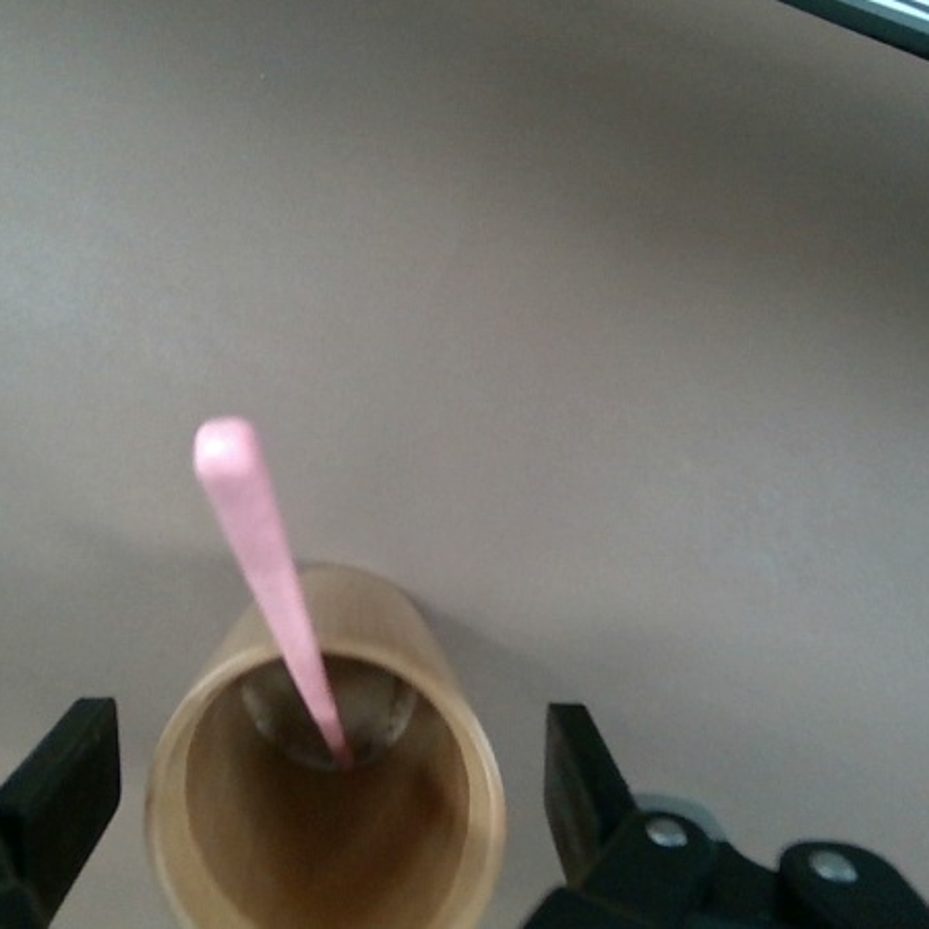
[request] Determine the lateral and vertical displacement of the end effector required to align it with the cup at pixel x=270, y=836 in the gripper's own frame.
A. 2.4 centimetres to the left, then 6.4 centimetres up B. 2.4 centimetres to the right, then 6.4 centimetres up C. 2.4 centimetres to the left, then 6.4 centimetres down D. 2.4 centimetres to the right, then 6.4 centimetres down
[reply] C.
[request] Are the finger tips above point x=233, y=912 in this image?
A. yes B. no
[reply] A.
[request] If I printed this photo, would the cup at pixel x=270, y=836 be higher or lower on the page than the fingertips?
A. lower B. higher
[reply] A.
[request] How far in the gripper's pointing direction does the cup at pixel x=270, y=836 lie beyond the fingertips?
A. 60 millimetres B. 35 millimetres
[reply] A.
